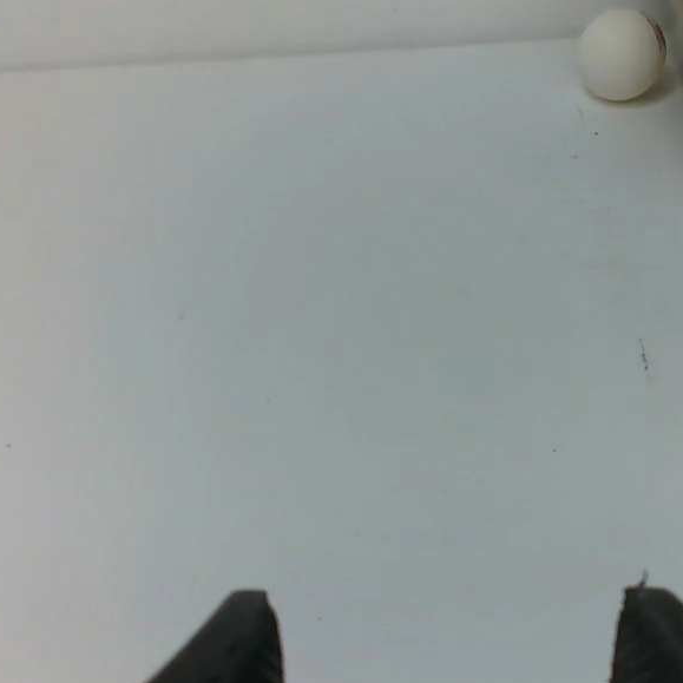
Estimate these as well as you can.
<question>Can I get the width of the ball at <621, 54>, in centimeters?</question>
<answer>4.0cm</answer>
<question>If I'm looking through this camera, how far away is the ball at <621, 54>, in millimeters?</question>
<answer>495mm</answer>
